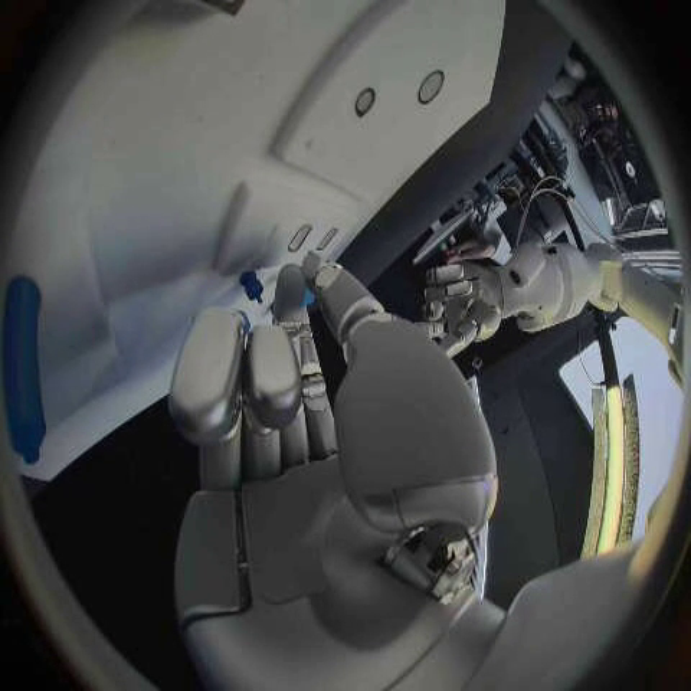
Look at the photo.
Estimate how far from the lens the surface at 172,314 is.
about 99 mm

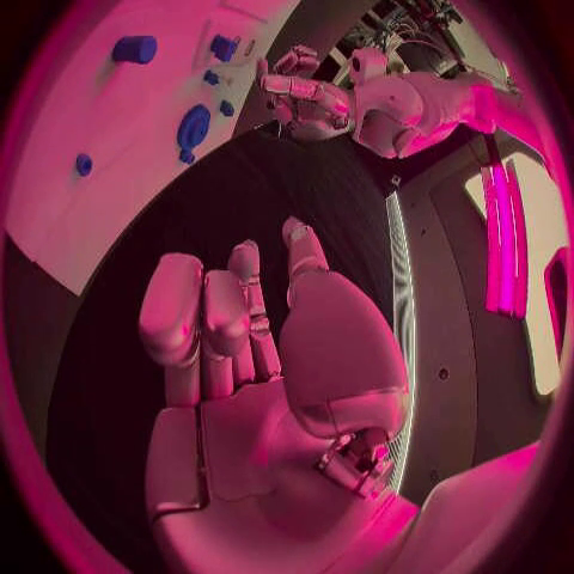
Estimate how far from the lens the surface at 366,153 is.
about 2119 mm

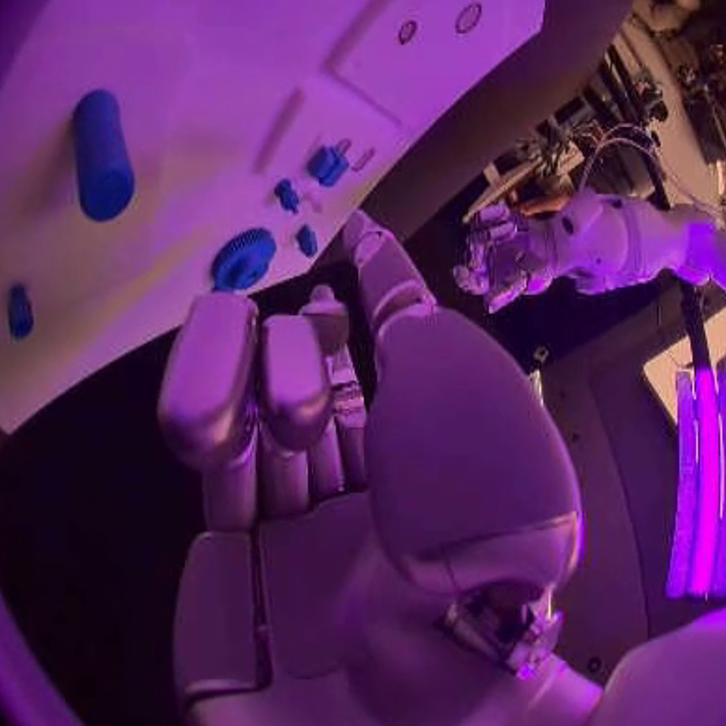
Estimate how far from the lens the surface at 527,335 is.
about 2599 mm

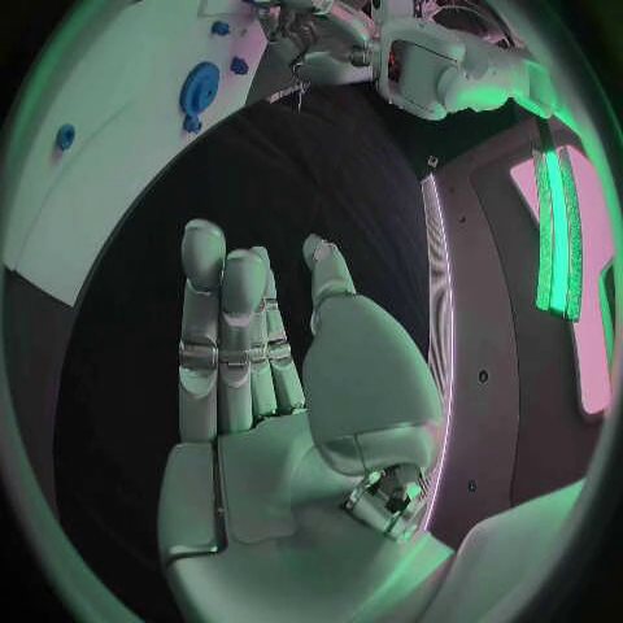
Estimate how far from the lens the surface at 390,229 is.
about 1256 mm

